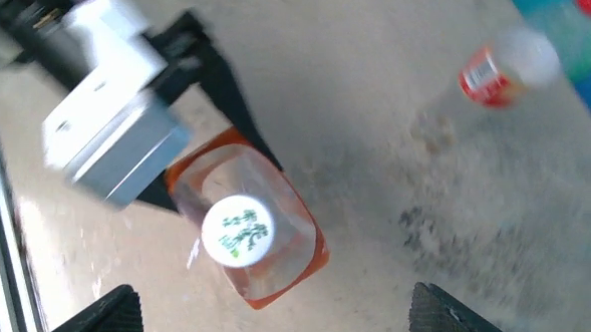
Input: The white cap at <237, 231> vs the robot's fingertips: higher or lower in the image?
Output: higher
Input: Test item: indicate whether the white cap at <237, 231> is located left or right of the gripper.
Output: left
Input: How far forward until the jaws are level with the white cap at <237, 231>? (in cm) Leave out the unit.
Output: 5.8
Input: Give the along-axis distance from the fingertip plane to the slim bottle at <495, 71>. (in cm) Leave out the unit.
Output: 26.6
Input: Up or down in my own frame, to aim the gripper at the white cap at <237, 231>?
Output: down
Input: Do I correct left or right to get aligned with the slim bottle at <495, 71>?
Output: right
